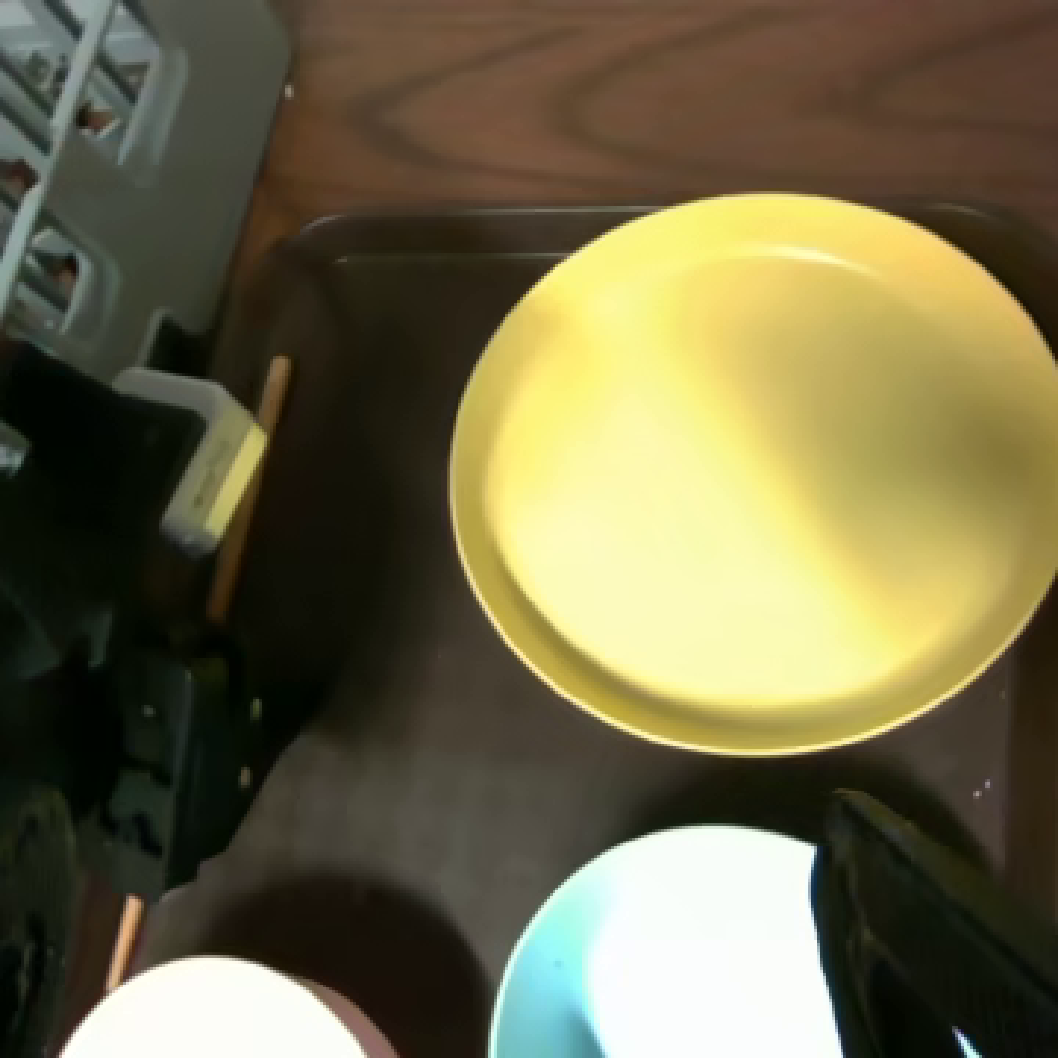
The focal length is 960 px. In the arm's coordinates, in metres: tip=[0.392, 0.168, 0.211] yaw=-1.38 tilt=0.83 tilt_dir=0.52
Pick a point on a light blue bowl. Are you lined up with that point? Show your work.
Light blue bowl: at (665, 956)
Going straight down, the gripper lands at: (664, 870)
Gap right in the picture ~ -0.003 m
Gap up in the picture ~ -0.023 m
Picture right, in the arm's axes = (cos(yaw), sin(yaw)) = (cos(-1.38), sin(-1.38)) = (0.190, -0.982)
Picture up, in the arm's axes = (-sin(yaw), cos(yaw)) = (0.982, 0.190)
Move = gap right * picture right + gap up * picture up = -0.003 * (0.190, -0.982) + (-0.023) * (0.982, 0.190) = (-0.023, -0.001) m
Goal = tip + move = (0.392, 0.168) + (-0.023, -0.001) = (0.369, 0.167) m
Length of the move = sqrt((-0.023)**2 + (-0.001)**2) = 0.023 m
Lined up (within 0.02 m)? 0.023 >= 0.02, so no
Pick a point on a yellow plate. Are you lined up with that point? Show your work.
Yellow plate: at (765, 465)
Going straight down, the gripper lands at: (664, 870)
Gap right in the picture ~ 0.039 m
Gap up in the picture ~ 0.124 m
Picture right, in the arm's axes = (cos(yaw), sin(yaw)) = (cos(-1.38), sin(-1.38)) = (0.190, -0.982)
Picture up, in the arm's axes = (-sin(yaw), cos(yaw)) = (0.982, 0.190)
Move = gap right * picture right + gap up * picture up = 0.039 * (0.190, -0.982) + 0.124 * (0.982, 0.190) = (0.129, -0.015) m
Goal = tip + move = (0.392, 0.168) + (0.129, -0.015) = (0.521, 0.153) m
Length of the move = sqrt(0.129**2 + (-0.015)**2) = 0.130 m
Lined up (within 0.02 m)? 0.130 >= 0.02, so no
